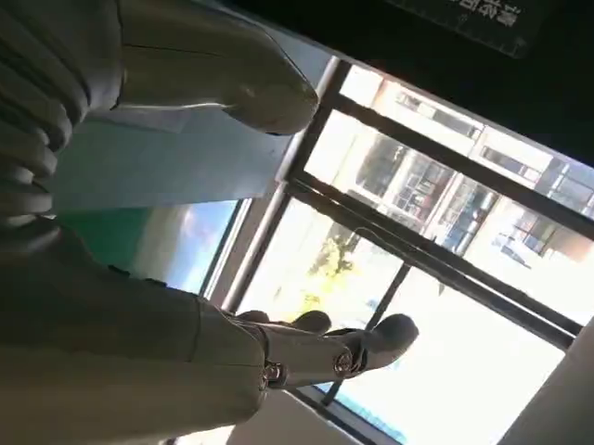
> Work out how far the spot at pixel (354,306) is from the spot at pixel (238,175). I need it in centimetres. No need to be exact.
193 cm.
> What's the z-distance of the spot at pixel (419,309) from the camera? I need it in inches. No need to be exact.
95 in.
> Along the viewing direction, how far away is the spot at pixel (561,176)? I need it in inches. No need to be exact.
86 in.
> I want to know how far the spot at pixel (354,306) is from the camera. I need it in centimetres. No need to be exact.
247 cm.
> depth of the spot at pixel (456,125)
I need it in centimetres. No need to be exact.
236 cm.
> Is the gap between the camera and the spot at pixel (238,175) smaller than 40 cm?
No.
